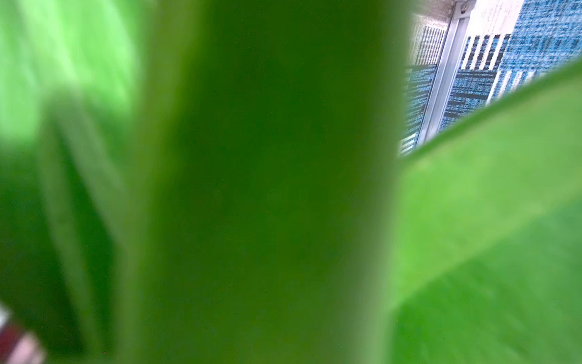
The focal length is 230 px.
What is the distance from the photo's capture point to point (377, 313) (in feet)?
0.26

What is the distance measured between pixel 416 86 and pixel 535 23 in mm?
203

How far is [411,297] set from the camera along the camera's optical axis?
0.09 meters

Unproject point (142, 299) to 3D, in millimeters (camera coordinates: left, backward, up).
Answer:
(47, -70, -34)

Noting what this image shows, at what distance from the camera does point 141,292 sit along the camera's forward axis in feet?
0.23

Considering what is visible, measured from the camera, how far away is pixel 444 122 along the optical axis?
23.19 inches

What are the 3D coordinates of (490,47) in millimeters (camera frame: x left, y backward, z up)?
(-396, -496, 254)

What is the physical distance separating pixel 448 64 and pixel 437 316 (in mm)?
609

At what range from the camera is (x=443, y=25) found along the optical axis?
0.49 m

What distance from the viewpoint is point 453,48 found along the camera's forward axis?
0.52m

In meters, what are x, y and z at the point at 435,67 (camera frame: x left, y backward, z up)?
(-0.314, -0.534, 0.238)

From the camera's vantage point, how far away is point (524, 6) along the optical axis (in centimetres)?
45.2

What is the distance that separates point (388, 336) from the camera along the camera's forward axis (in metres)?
0.08

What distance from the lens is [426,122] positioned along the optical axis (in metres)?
0.59
